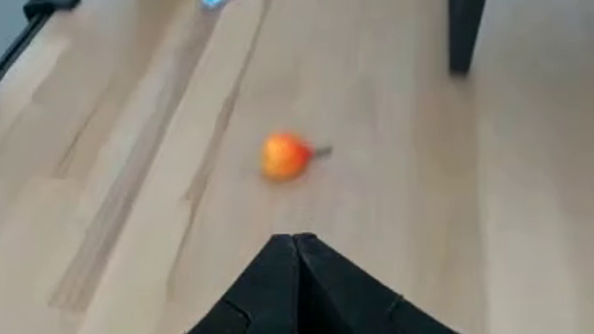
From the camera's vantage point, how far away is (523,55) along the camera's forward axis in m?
0.455

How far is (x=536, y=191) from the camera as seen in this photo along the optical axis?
362mm

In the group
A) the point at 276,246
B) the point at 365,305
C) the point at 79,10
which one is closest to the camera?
the point at 365,305

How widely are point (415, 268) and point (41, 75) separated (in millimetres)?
370

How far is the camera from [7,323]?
0.990 feet

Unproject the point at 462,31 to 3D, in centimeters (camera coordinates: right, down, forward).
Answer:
(12.4, -10.3, 41.1)

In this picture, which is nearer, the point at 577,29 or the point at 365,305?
the point at 365,305

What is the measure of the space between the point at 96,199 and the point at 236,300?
324mm

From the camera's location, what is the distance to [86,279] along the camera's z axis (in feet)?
1.055

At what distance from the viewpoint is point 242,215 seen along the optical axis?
0.354m

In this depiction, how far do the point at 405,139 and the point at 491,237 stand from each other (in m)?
0.095

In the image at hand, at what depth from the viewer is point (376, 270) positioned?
32.5cm

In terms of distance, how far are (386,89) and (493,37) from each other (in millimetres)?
116

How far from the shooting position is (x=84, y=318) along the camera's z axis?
0.304 meters

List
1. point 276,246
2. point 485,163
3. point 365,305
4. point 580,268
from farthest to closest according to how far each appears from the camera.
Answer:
point 485,163 > point 580,268 > point 276,246 > point 365,305

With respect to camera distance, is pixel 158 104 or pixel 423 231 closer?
pixel 423 231

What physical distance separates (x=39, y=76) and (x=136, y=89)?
0.334ft

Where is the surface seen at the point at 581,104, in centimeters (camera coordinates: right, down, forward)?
(21.3, -4.7, 41.5)

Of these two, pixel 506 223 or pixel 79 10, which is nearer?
pixel 506 223

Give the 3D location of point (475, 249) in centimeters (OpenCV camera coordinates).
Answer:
(10.8, 5.1, 33.4)

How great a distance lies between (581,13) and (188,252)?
0.407 meters

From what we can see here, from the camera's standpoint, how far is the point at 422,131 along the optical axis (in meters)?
0.402

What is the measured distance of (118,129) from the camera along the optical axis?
41.2 cm
